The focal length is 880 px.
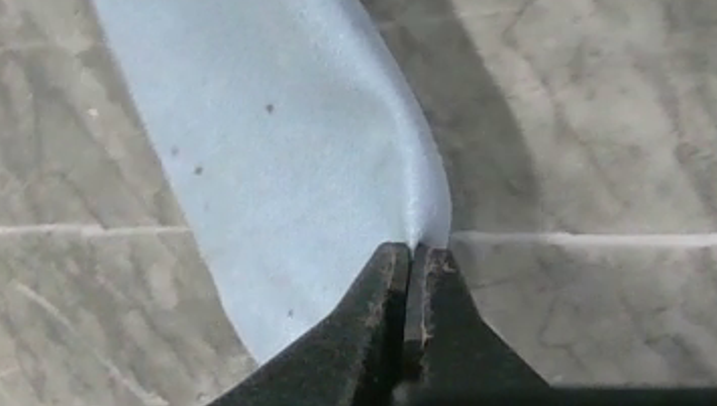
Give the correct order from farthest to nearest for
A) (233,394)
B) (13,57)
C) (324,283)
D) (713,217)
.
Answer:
(13,57) → (324,283) → (713,217) → (233,394)

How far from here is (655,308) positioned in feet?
0.51

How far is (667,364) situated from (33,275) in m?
0.14

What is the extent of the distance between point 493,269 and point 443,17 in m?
0.05

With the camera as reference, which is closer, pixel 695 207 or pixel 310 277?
pixel 695 207

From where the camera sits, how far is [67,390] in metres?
0.21

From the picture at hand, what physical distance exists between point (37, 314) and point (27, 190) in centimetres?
2.8

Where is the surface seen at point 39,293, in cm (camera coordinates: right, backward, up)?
(-7.2, -20.9, -2.0)

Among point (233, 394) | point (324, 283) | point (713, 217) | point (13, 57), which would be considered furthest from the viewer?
point (13, 57)

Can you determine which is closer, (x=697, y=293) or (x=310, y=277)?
(x=697, y=293)

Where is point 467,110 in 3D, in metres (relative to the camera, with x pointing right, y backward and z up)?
(0.021, -0.165, 0.018)

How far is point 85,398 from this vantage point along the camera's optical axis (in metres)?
0.21

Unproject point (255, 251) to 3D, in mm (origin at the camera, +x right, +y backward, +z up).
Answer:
(-20, -183, -10)

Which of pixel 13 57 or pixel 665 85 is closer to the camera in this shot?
pixel 665 85

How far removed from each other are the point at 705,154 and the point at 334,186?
0.07 metres

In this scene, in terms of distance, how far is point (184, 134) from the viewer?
0.615 feet

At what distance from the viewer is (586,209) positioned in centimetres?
15.8

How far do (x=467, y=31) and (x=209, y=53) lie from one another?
2.10 inches

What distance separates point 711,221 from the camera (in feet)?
0.49

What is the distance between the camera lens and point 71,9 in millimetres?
196

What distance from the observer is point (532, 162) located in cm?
16.1

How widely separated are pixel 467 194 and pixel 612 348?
3.9cm

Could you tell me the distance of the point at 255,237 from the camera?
0.18 m
